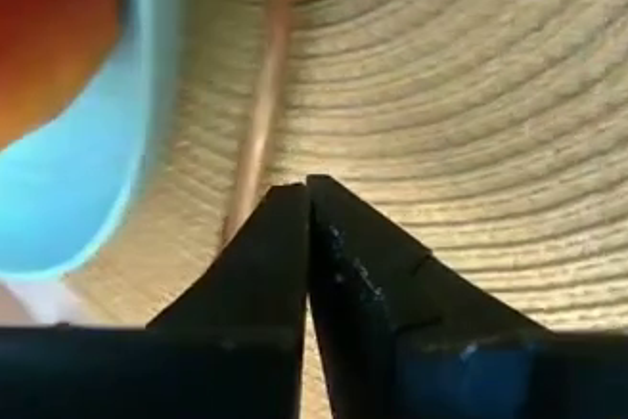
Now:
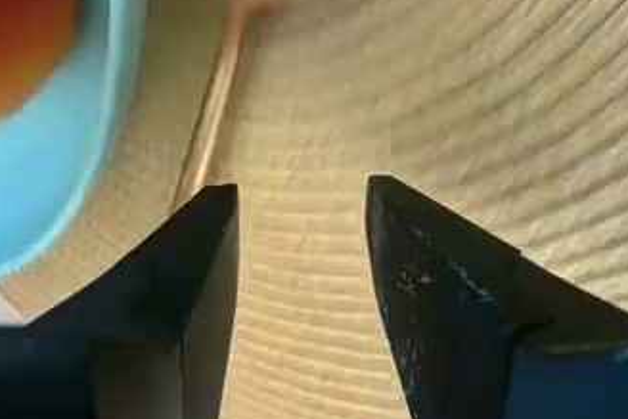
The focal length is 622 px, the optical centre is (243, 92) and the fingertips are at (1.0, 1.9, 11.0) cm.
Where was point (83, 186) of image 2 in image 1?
[129, 183]
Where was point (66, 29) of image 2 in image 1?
[107, 26]
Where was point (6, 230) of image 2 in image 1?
[64, 228]
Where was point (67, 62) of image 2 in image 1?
[111, 59]
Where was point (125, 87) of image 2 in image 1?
[164, 87]
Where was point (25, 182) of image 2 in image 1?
[84, 178]
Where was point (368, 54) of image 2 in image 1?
[425, 38]
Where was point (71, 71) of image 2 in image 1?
[115, 69]
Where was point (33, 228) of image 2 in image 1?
[90, 224]
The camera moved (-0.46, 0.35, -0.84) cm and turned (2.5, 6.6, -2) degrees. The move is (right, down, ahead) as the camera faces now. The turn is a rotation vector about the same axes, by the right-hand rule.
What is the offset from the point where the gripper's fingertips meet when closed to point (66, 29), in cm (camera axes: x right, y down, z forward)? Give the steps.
Same point in image 1: (107, 26)
Lens distortion: small
Without the rotation = (107, 26) rotated by (-2.5, -6.6, 2) degrees = (32, 46)
Parallax in x = 32 − 66 = -34 px
Pixels from centre = 32 − 243 = -211 px
Depth = (focal length × move right − pixels from centre × move ahead) / parallax = (622 × (-0.46) − (-211) × (-0.84)) / (-34) = (-286.12 − 177.24) / (-34) = -463.36 / (-34) = 13.6 cm
Right of the camera = (x − centre x) × depth / focal length = (66 − 243) × 13.6 / 622 = -3.9 cm
Down from the camera = (y − centre y) × depth / focal length = (29 − 92) × 13.6 / 622 = -1.4 cm
From the fingertips = (right, down, depth) − fingertips = (-3.9, -1.4, 13.6) − (1.0, 1.9, 11.0) = (-4.9, -3.3, 2.6) cm
Is that point where the fingertips would close? no
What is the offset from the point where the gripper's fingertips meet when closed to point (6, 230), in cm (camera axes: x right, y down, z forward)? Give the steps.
Same point in image 1: (64, 228)
Lens distortion: small
Without the rotation = (64, 228) rotated by (-2.5, -6.6, 2) degrees = (-24, 255)
Parallax in x = -24 − 6 = -30 px
Pixels from centre = -24 − 243 = -267 px
Depth = (focal length × move right − pixels from centre × move ahead) / parallax = (622 × (-0.46) − (-267) × (-0.84)) / (-30) = (-286.12 − 224.28) / (-30) = -510.4 / (-30) = 17.0 cm
Right of the camera = (x − centre x) × depth / focal length = (6 − 243) × 17.0 / 622 = -6.5 cm
Down from the camera = (y − centre y) × depth / focal length = (230 − 92) × 17.0 / 622 = 3.8 cm
From the fingertips = (right, down, depth) − fingertips = (-6.5, 3.8, 17.0) − (1.0, 1.9, 11.0) = (-7.5, 1.9, 6.0) cm
Is that point where the fingertips would close? no
